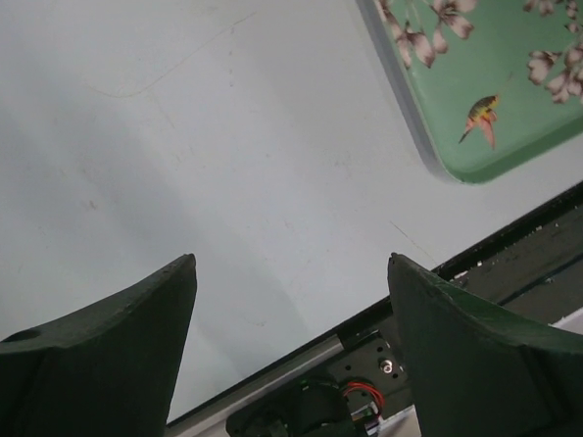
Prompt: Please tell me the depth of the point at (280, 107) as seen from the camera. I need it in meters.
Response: 0.359 meters

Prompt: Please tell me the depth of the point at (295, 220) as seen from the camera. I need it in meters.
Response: 0.385 meters

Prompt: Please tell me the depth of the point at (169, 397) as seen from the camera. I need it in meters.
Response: 0.118 meters

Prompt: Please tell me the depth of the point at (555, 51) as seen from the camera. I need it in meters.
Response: 0.371 meters

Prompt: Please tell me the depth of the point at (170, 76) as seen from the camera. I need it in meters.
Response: 0.342 meters

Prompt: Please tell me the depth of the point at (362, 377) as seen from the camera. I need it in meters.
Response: 0.429 meters

